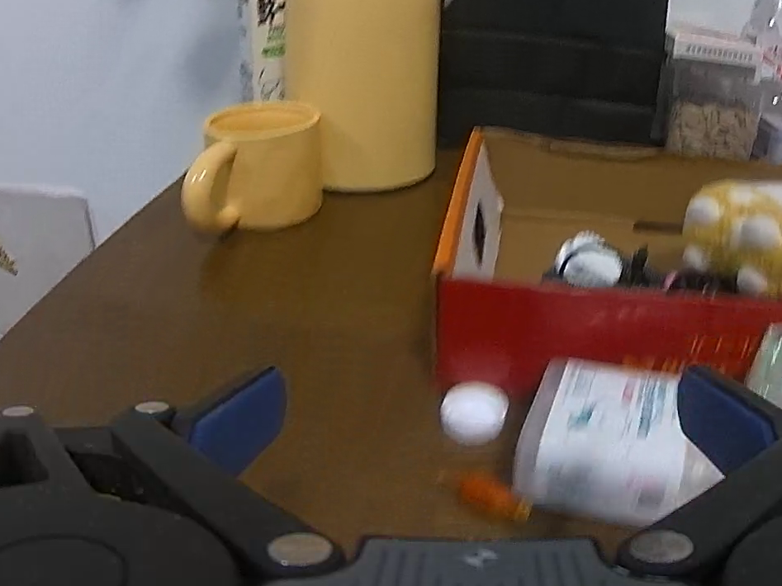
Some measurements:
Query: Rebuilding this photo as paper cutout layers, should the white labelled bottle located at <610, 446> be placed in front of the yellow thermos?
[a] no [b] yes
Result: b
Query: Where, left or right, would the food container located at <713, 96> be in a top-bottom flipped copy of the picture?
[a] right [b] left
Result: a
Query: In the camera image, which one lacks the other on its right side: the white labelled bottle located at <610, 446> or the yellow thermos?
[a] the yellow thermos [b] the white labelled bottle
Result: b
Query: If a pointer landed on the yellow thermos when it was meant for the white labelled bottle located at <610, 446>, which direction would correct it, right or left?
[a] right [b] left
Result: a
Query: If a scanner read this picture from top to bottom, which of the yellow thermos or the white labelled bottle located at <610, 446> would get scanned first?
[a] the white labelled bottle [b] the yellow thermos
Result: b
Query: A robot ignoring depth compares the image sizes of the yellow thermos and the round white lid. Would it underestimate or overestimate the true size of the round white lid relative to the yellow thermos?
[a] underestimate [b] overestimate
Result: b
